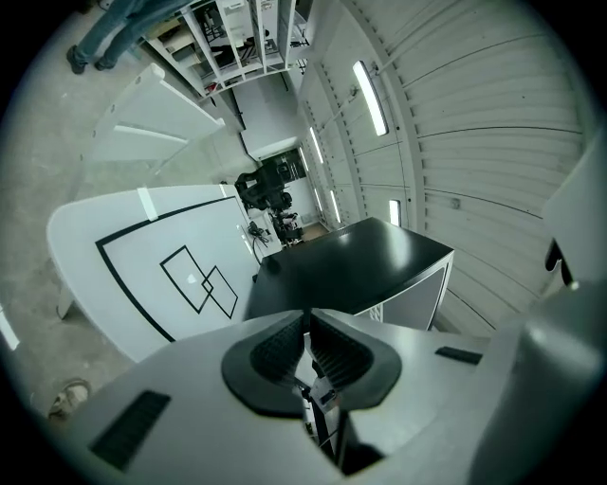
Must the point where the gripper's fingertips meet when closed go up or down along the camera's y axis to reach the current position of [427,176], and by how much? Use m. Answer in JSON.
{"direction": "up", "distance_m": 0.866}

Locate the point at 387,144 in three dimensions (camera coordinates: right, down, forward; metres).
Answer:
(1.278, -1.483, 1.776)

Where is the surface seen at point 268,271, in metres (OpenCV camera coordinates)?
(-0.109, 0.095, 0.428)

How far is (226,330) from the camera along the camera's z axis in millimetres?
68

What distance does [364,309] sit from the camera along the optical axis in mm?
217

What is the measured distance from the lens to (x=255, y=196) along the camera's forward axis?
6.081 ft

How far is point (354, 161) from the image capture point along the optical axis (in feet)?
9.444

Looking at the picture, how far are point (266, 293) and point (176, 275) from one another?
0.212 meters

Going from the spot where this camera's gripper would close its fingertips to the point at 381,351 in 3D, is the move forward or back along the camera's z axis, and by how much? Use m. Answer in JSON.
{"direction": "back", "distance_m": 0.061}

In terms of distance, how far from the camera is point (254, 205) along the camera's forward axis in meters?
2.062

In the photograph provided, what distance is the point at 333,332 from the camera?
0.249 ft

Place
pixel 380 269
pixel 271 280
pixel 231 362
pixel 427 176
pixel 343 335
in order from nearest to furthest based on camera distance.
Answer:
pixel 231 362 < pixel 343 335 < pixel 380 269 < pixel 271 280 < pixel 427 176

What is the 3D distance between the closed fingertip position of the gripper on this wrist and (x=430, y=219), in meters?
2.306

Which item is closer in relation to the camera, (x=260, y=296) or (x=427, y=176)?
(x=260, y=296)

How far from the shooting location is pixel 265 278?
404 millimetres

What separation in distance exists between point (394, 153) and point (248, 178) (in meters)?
2.153

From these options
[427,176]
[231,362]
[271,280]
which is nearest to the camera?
[231,362]

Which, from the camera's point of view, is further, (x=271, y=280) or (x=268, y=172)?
(x=268, y=172)

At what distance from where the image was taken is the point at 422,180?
1.488m

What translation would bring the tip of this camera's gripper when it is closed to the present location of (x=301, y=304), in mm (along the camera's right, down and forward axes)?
(-14, 75, 162)

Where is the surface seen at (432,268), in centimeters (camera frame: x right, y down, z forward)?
(24.2, 5.3, 21.6)

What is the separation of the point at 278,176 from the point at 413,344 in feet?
6.247

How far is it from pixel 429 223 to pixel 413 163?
0.850 m

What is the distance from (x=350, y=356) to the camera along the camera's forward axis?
0.205ft

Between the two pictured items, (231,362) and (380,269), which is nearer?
(231,362)

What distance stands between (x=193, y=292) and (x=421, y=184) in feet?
7.628

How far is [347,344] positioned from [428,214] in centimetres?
231.5
